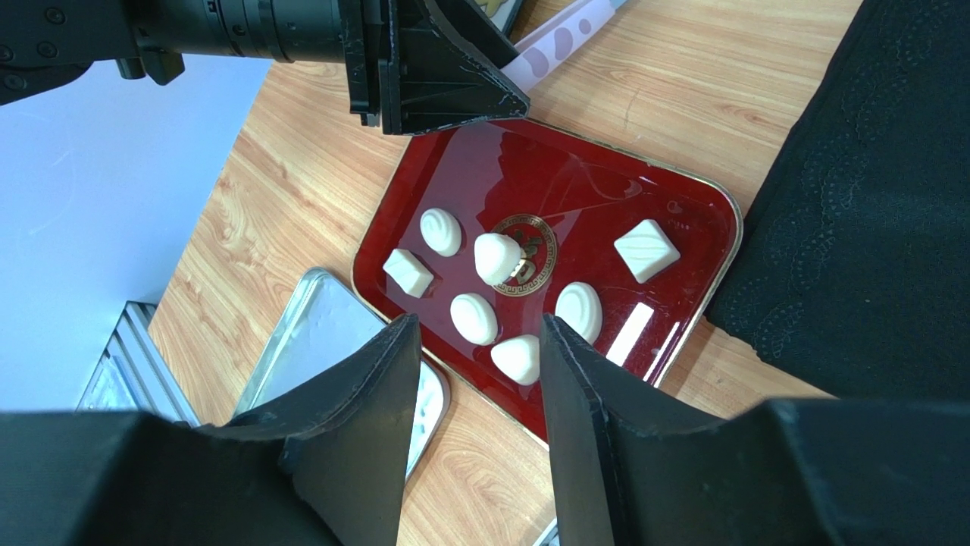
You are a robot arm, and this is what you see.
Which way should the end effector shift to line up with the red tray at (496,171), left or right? right
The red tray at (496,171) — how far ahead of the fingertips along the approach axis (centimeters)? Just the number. 19.0
